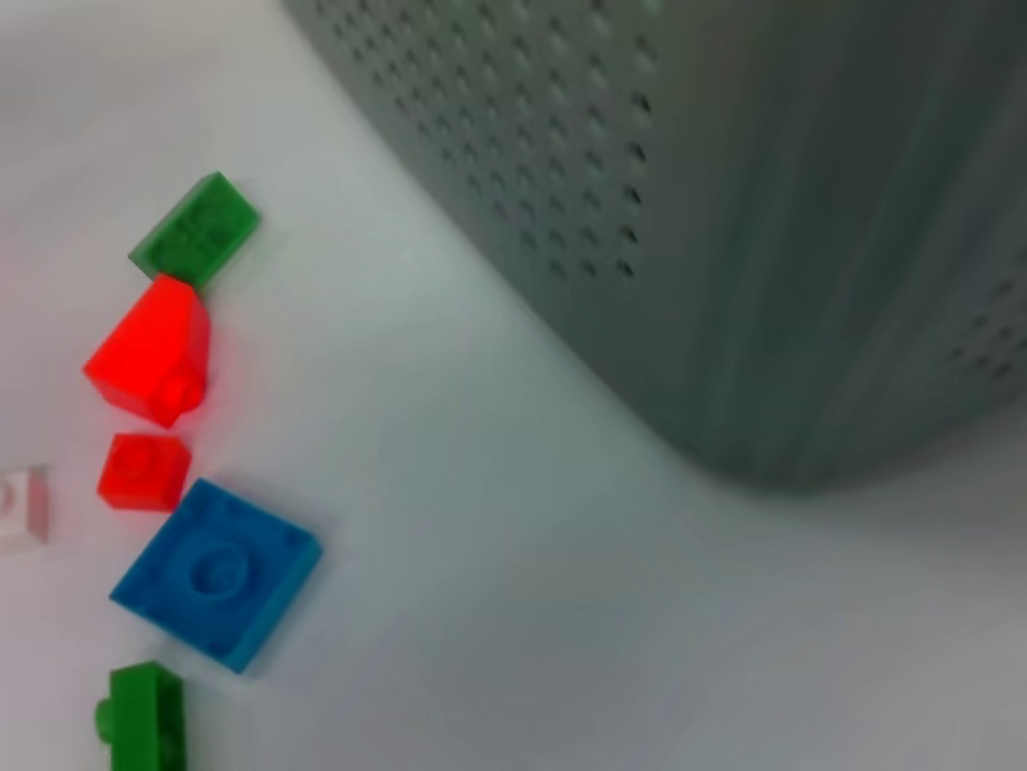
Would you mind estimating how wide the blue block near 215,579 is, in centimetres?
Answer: 3.3 cm
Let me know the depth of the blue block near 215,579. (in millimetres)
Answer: 208 mm
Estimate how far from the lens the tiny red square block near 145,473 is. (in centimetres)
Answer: 22.3 cm
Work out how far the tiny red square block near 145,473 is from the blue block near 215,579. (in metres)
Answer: 0.033 m
